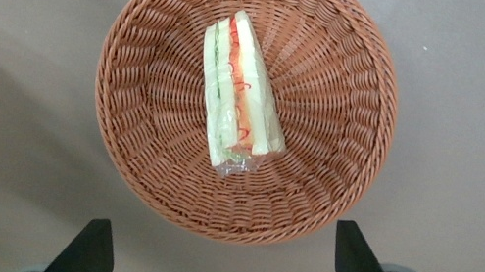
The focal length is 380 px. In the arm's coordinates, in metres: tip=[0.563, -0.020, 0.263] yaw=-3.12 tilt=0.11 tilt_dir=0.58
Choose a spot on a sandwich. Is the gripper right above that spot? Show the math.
Sandwich: at (239, 94)
Where the gripper would land: (256, 129)
Error right in the image ≈ -0.015 m
Error up in the image ≈ 0.023 m
Image right, in the arm's axes = (cos(yaw), sin(yaw)) = (cos(-3.12), sin(-3.12)) = (-1.000, -0.022)
Image up, in the arm's axes = (-sin(yaw), cos(yaw)) = (0.022, -1.000)
Move = error right * image right + error up * image up = -0.015 * (-1.000, -0.022) + 0.023 * (0.022, -1.000) = (0.016, -0.023) m
New position = tip + move = (0.563, -0.020) + (0.016, -0.023) = (0.579, -0.043) m
Distance to move = sqrt(0.016^2 + (-0.023)^2) = 0.028 m
Lined up (within 0.02 m)? 0.028 >= 0.02, so no
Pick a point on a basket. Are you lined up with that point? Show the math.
Basket: at (331, 158)
Where the gripper would land: (256, 129)
Error right in the image ≈ 0.073 m
Error up in the image ≈ -0.065 m
Image right, in the arm's axes = (cos(yaw), sin(yaw)) = (cos(-3.12), sin(-3.12)) = (-1.000, -0.022)
Image up, in the arm's axes = (-sin(yaw), cos(yaw)) = (0.022, -1.000)
Move = error right * image right + error up * image up = 0.073 * (-1.000, -0.022) + (-0.065) * (0.022, -1.000) = (-0.074, 0.063) m
New position = tip + move = (0.563, -0.020) + (-0.074, 0.063) = (0.489, 0.043) m
Distance to move = sqrt((-0.074)^2 + 0.063^2) = 0.097 m
Lined up (within 0.02 m)? 0.097 >= 0.02, so no
